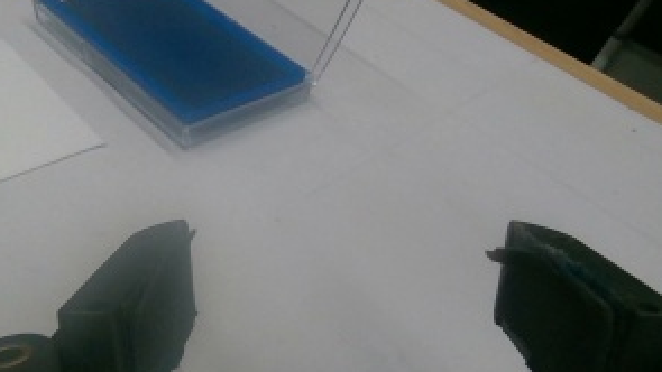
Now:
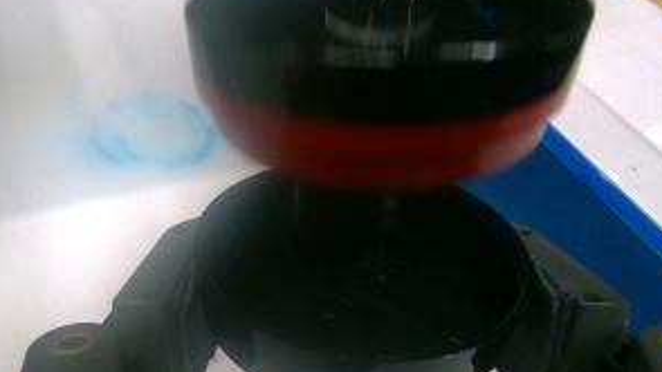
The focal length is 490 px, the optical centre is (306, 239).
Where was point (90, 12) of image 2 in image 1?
out of view
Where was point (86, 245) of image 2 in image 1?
out of view
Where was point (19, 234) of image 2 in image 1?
out of view
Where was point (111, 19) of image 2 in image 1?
out of view
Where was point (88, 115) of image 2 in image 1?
out of view
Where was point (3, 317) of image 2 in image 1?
out of view
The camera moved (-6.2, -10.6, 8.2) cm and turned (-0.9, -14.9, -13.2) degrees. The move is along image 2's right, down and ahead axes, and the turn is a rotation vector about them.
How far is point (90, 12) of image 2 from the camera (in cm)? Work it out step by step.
Same point in image 1: out of view, so can't triangulate
Estimated depth ≈ 24.2 cm
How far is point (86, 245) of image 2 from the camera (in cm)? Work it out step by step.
Same point in image 1: out of view, so can't triangulate
Estimated depth ≈ 16.2 cm
